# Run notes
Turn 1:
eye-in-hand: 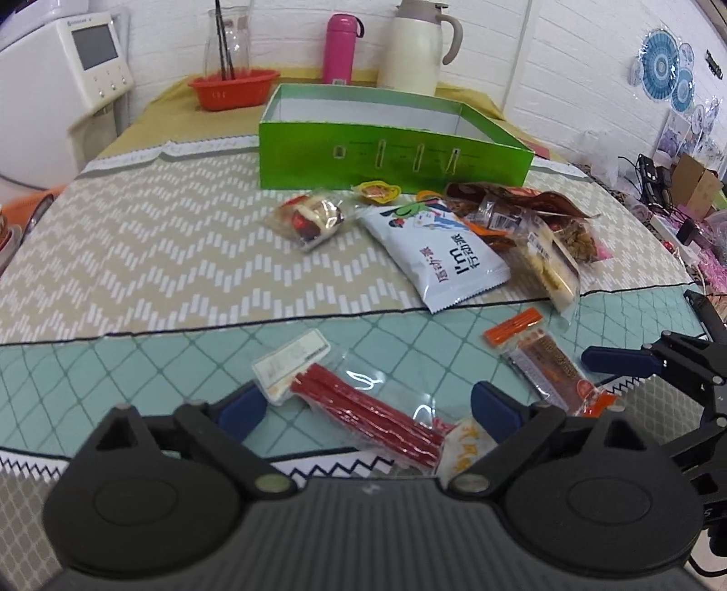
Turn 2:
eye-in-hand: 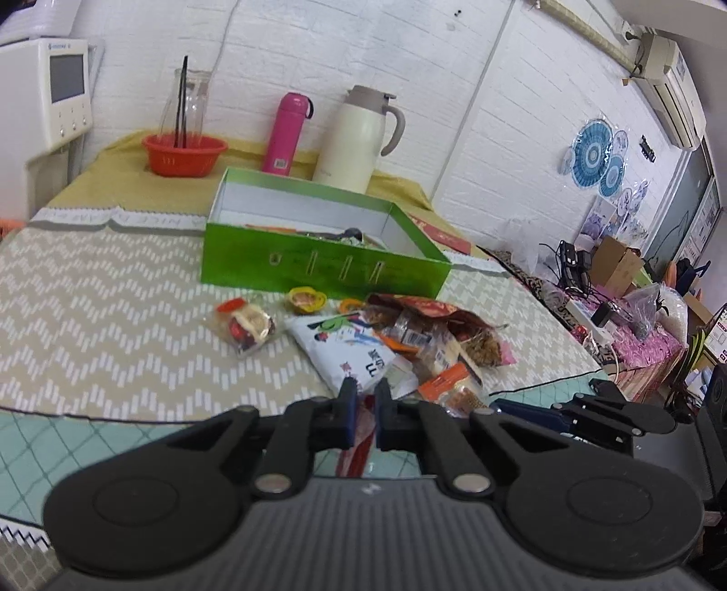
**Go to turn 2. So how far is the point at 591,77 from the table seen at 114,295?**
About 1475 millimeters.

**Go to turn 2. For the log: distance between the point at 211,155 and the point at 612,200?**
About 1678 millimeters.

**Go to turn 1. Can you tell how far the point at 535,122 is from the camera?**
About 828 millimeters.

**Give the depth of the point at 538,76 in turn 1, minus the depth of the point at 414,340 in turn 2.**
414 millimeters.

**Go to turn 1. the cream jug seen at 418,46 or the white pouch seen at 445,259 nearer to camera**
The white pouch.

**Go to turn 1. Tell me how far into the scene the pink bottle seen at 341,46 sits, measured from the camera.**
About 539 millimeters.

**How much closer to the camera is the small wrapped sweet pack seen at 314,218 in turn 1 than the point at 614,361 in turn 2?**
516 millimeters.

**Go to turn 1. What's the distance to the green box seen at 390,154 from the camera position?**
About 291 millimeters.

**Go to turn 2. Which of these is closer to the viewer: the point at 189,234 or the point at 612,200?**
The point at 189,234.

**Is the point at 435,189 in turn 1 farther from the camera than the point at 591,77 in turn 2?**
No.

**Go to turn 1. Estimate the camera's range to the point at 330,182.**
About 304 millimeters.

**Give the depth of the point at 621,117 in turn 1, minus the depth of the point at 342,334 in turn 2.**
548 millimeters.

